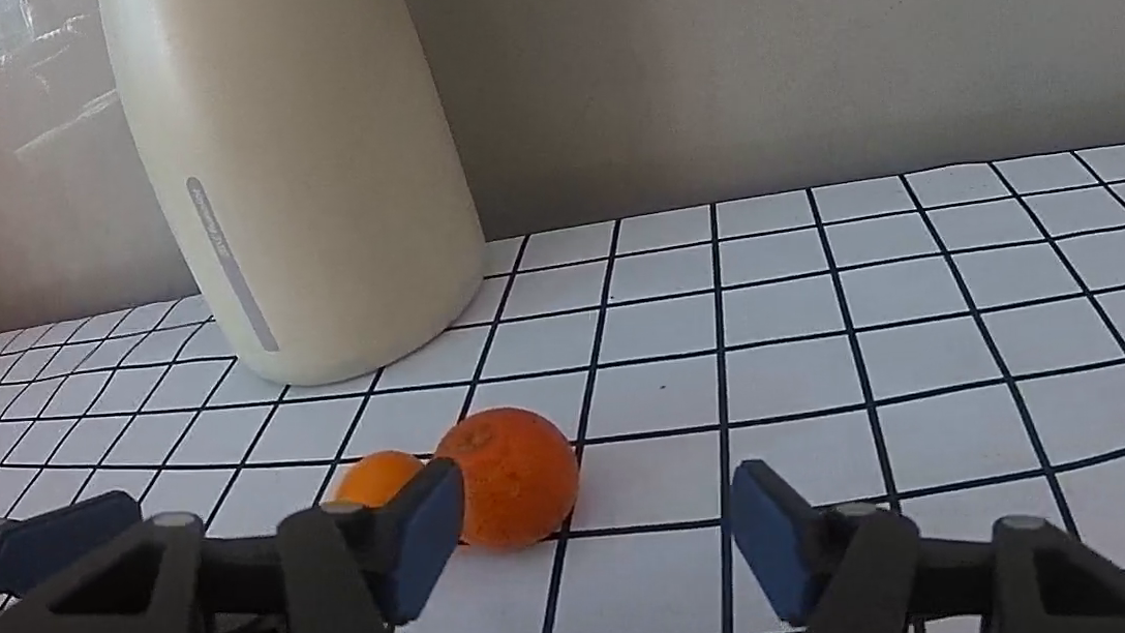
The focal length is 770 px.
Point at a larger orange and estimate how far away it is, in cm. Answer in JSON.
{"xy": [520, 471], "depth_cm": 20.3}
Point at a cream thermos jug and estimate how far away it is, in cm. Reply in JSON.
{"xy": [273, 79], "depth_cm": 25.6}
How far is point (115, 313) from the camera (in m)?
0.451
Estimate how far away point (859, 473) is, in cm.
20.9
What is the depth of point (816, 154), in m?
0.382
